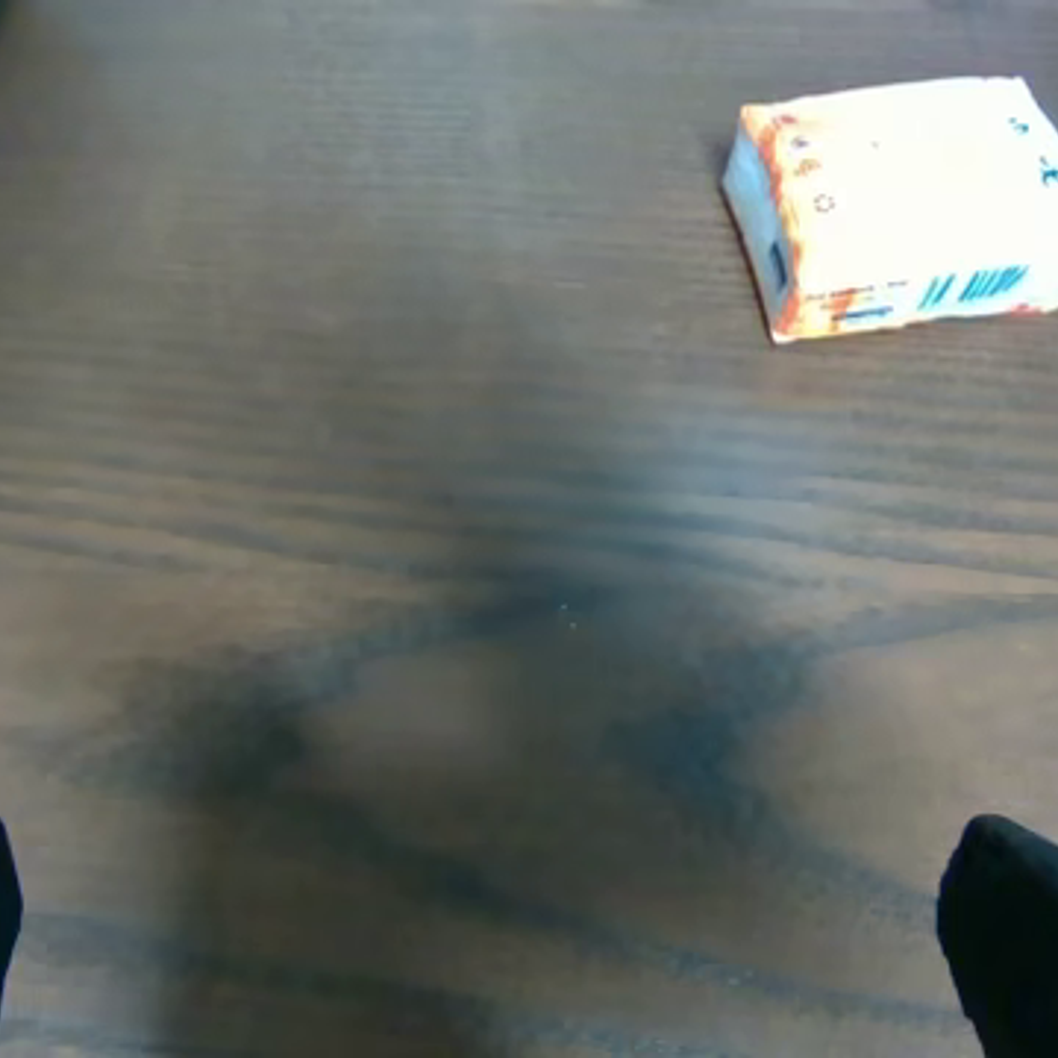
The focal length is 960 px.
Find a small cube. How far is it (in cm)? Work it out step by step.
Pixel: (912, 195)
Endpoints: (904, 87), (932, 317)
Size in the image = sqrt((932 - 904)^2 + (317 - 87)^2) = 232 px
Physical size: about 5.5 cm
Depth = focal length * physical size / size in the image = 960 * 5.5 / 232 = 22.8 cm
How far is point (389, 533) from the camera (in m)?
0.207
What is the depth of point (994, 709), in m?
0.191
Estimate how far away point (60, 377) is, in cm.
22.4
